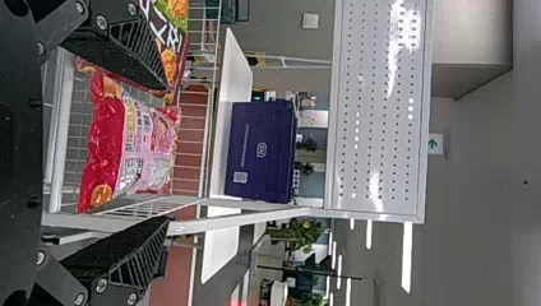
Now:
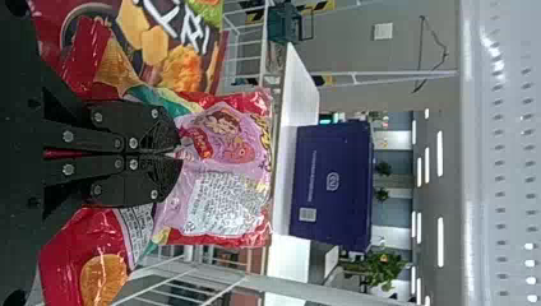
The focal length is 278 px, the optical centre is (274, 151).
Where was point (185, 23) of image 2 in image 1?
[169, 34]
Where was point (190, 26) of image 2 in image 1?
[172, 35]
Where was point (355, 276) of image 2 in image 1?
[281, 242]
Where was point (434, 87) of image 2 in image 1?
hidden
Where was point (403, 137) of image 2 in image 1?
[326, 116]
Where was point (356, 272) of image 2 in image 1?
[282, 238]
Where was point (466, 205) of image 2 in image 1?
[328, 152]
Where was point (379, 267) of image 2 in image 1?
[302, 233]
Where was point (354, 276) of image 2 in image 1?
[280, 242]
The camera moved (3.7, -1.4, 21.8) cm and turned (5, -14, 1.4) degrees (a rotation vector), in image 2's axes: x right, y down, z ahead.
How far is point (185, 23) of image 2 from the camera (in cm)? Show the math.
Same point in image 1: (169, 34)
Lens distortion: small
Without the rotation = (169, 34) rotated by (-5, 14, -1.4) degrees = (241, 69)
Parallax in x = 241 - 185 = 56 px
Pixels from centre = 241 - 274 = -33 px
Depth = (focal length × move right - pixels from centre × move ahead) / parallax = (278 × 3.7 - (-33) × 21.8) / 56 = (1028.6 - (-719.4)) / 56 = 1748 / 56 = 31.2 cm
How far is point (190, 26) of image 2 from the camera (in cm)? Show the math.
Same point in image 1: (172, 35)
Lens distortion: small
Without the rotation = (172, 35) rotated by (-5, 14, -1.4) degrees = (244, 70)
Parallax in x = 244 - 190 = 54 px
Pixels from centre = 244 - 274 = -30 px
Depth = (focal length × move right - pixels from centre × move ahead) / parallax = (278 × 3.7 - (-30) × 21.8) / 54 = (1028.6 - (-654)) / 54 = 1682.6 / 54 = 31.2 cm
